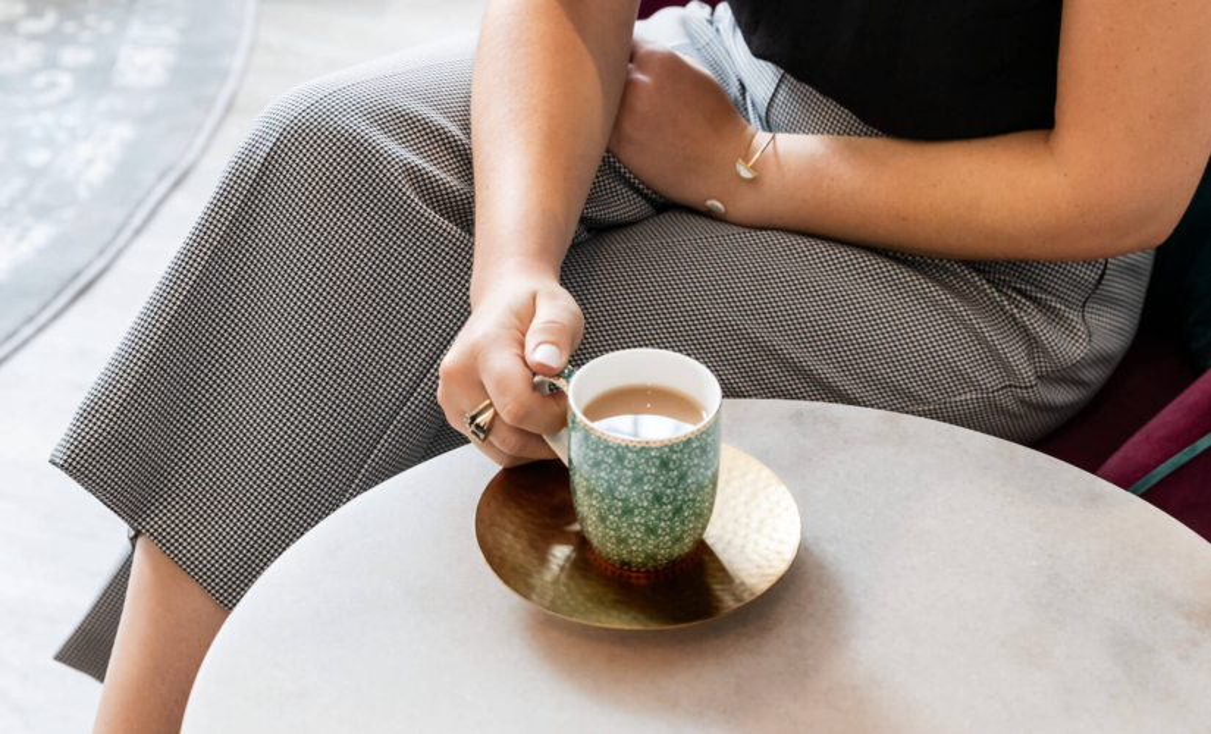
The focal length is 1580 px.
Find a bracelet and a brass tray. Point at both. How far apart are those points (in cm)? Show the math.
Bracelet: pixel (743, 173), depth ≈ 102.5 cm
Brass tray: pixel (637, 599), depth ≈ 78.7 cm
Offset across the image ≈ 25.2 cm
Depth offset = 102.5 − 78.7 = 23.8 cm
Straight-line distance = √(offset across the image² + depth offset²) = √(25.2² + 23.8²) = 34.7 cm
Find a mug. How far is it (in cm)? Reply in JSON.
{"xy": [640, 473], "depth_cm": 75.3}
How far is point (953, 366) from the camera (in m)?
0.998
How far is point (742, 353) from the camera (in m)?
0.982
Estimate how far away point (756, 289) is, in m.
0.990
